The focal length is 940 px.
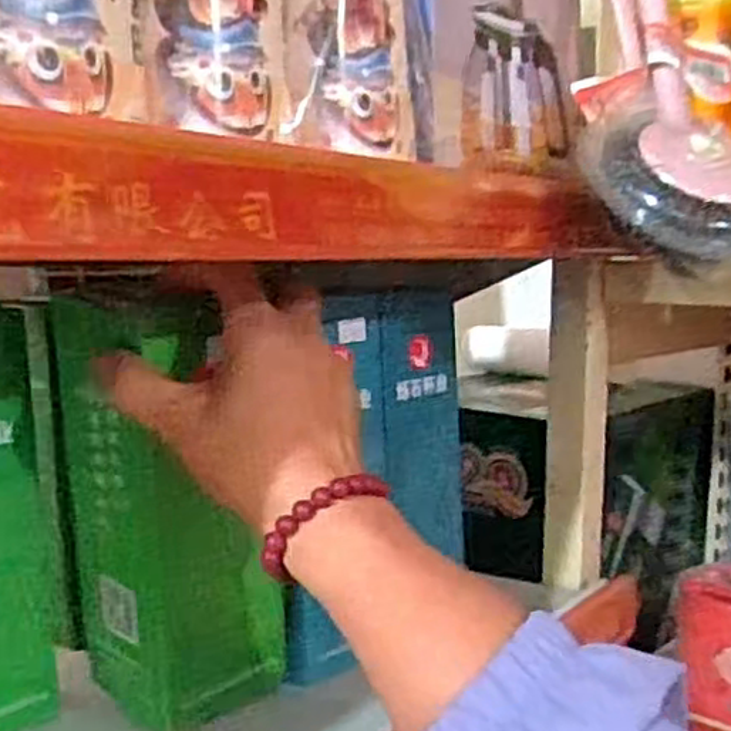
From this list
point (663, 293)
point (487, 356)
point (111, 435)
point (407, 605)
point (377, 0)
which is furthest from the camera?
point (487, 356)

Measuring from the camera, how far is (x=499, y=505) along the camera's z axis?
29.27 inches

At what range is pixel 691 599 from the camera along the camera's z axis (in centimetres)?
64.3

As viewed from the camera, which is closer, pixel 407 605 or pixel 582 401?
pixel 407 605

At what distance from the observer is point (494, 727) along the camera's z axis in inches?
11.40

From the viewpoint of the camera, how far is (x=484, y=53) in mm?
476

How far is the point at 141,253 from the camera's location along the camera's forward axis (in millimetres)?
278

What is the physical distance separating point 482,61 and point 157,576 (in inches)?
11.79

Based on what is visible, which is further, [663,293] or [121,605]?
[663,293]

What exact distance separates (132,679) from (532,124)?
14.18 inches

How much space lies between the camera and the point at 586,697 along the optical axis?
0.940 ft

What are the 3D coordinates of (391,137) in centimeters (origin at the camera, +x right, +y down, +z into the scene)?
(1.2, -9.5, 39.7)

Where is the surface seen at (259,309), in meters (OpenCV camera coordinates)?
(-0.042, -0.023, 0.386)

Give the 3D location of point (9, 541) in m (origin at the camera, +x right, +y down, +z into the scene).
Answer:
(-0.170, 0.085, 0.459)

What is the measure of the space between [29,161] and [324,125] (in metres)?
0.149

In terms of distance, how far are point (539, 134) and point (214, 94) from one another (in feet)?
0.831

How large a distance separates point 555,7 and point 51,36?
13.90 inches

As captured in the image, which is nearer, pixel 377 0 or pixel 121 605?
pixel 377 0

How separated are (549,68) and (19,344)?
32.6 centimetres

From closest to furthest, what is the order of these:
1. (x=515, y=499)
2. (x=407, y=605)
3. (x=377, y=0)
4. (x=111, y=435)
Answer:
(x=407, y=605) → (x=377, y=0) → (x=111, y=435) → (x=515, y=499)

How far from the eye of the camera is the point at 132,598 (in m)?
0.456

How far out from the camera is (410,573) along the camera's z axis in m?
0.331

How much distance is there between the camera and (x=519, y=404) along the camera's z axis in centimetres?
89.9
